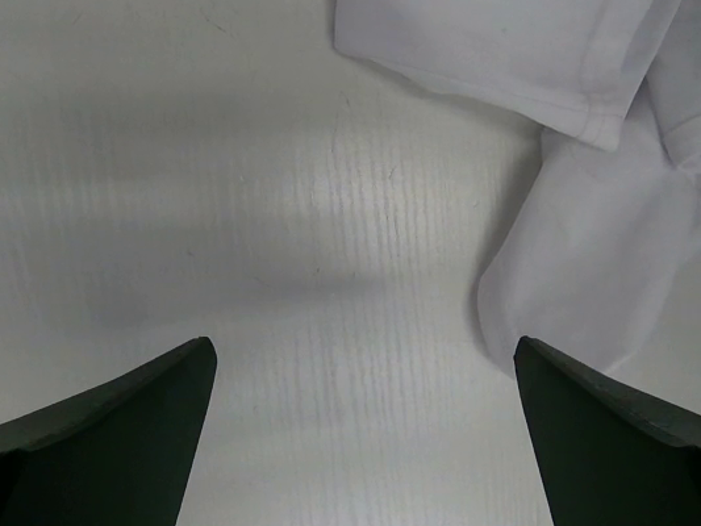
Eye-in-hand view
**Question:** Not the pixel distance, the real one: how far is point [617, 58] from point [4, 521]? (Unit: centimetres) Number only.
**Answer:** 24.7

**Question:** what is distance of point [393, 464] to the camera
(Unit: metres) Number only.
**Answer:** 0.238

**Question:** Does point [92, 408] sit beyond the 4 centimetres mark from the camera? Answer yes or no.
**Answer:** Yes.

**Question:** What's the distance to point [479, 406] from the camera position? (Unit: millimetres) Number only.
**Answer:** 242

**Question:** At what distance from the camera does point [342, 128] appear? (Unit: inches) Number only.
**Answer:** 8.5

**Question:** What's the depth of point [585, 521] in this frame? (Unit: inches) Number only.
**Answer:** 3.9

